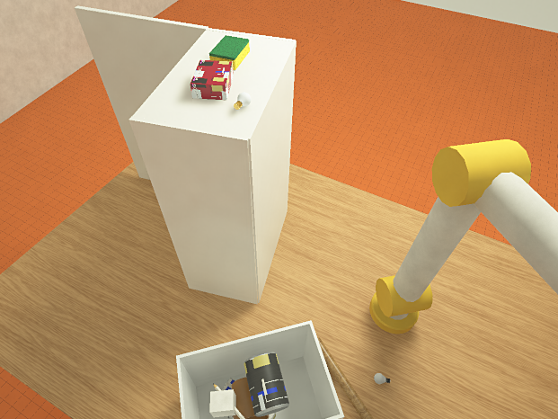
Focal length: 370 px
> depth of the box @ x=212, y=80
Around 675 millimetres
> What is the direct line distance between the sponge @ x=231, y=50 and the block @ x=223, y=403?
Around 724 millimetres
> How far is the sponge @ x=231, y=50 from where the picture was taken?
Around 754 millimetres
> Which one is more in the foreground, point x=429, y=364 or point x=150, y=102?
Point x=150, y=102
